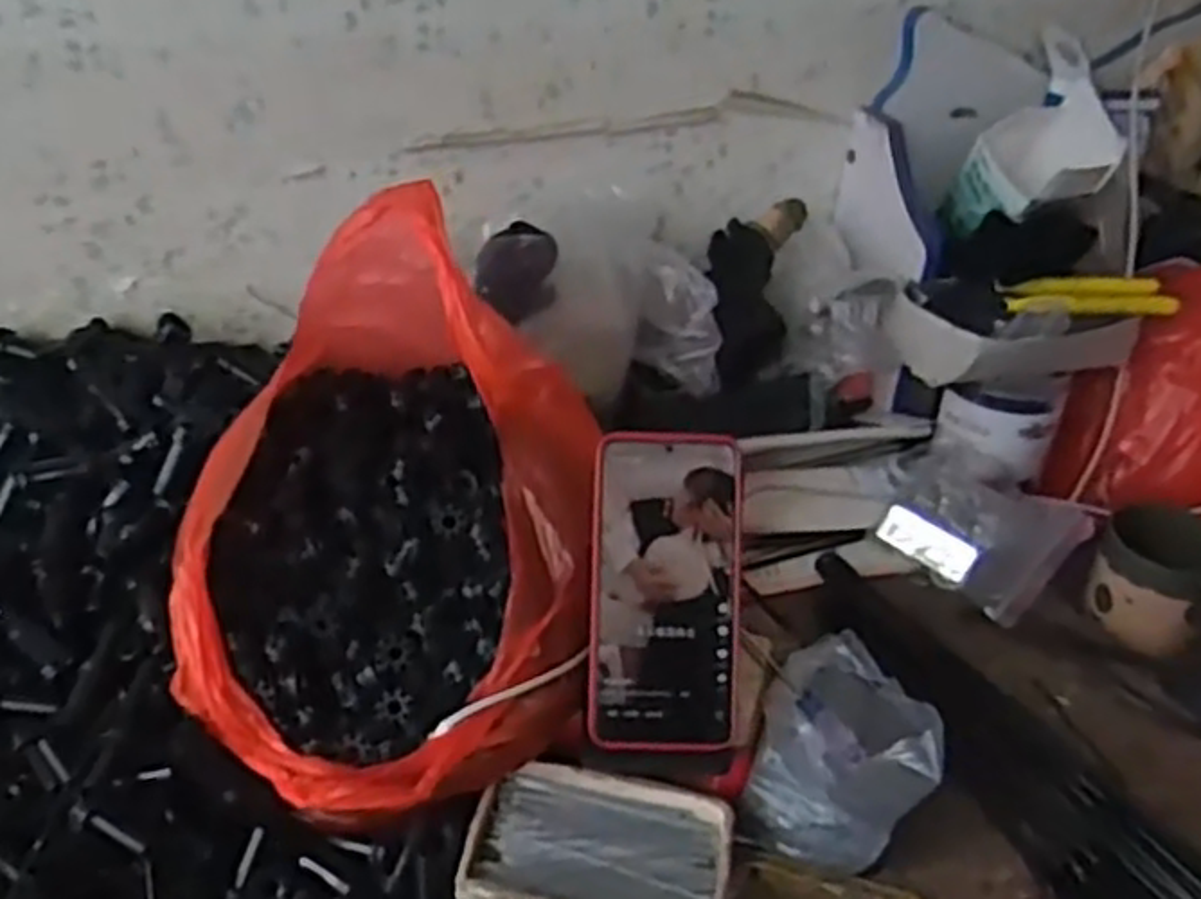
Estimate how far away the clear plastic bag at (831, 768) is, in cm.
60.3
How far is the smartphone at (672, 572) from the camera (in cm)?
57.4
